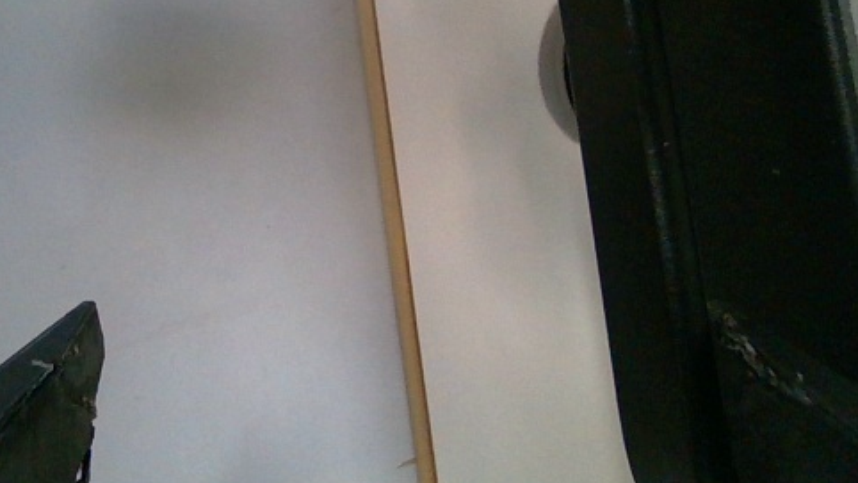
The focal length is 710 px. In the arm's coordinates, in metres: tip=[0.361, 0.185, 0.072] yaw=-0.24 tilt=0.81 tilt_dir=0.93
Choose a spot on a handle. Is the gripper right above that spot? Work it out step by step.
Handle: at (645, 141)
Where the gripper would land: (179, 319)
Gap right in the picture ≈ 0.027 m
Gap up in the picture ≈ 0.024 m
Picture right, in the arm's axes = (cos(yaw), sin(yaw)) = (cos(-0.24), sin(-0.24)) = (0.971, -0.238)
Picture up, in the arm's axes = (-sin(yaw), cos(yaw)) = (0.238, 0.971)
Move = gap right * picture right + gap up * picture up = 0.027 * (0.971, -0.238) + 0.024 * (0.238, 0.971) = (0.032, 0.017) m
Goal = tip + move = (0.361, 0.185) + (0.032, 0.017) = (0.393, 0.202) m
Length of the move = sqrt(0.032^2 + 0.017^2) = 0.036 m
Lined up (within 0.02 m)? 0.036 >= 0.02, so no
